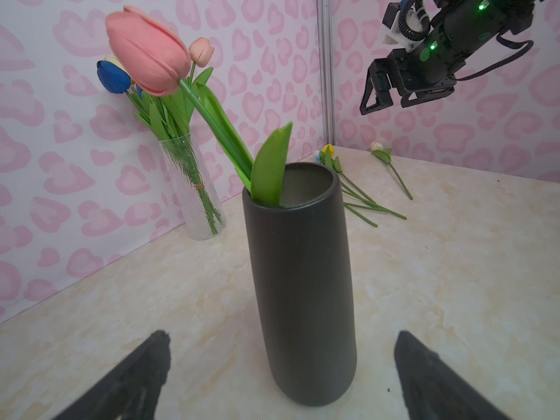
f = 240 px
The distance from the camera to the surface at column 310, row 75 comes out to 75 cm.
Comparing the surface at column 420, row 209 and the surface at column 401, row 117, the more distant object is the surface at column 401, row 117.
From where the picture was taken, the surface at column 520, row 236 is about 37 cm away.
